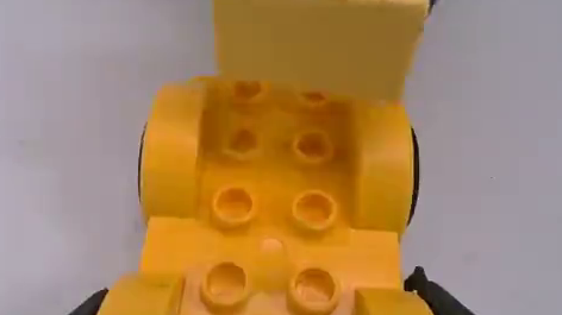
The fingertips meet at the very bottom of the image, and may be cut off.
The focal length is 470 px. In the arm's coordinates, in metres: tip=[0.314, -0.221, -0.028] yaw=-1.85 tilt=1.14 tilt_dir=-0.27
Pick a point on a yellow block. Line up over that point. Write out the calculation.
Yellow block: pixel (322, 0)
Going straight down, the gripper lands at: (265, 310)
Error right in the picture ≈ 0.010 m
Error up in the picture ≈ 0.026 m
Picture right, in the arm's axes = (cos(yaw), sin(yaw)) = (cos(-1.85), sin(-1.85)) = (-0.276, -0.961)
Picture up, in the arm's axes = (-sin(yaw), cos(yaw)) = (0.961, -0.276)
Move = error right × picture right + error up × picture up = 0.010 × (-0.276, -0.961) + 0.026 × (0.961, -0.276) = (0.022, -0.017) m
Target = tip + move = (0.314, -0.221) + (0.022, -0.017) = (0.336, -0.238) m
Distance to move = √(0.022² + (-0.017)²) = 0.028 m
Lined up already (within 0.02 m)? 0.028 ≥ 0.02, so no
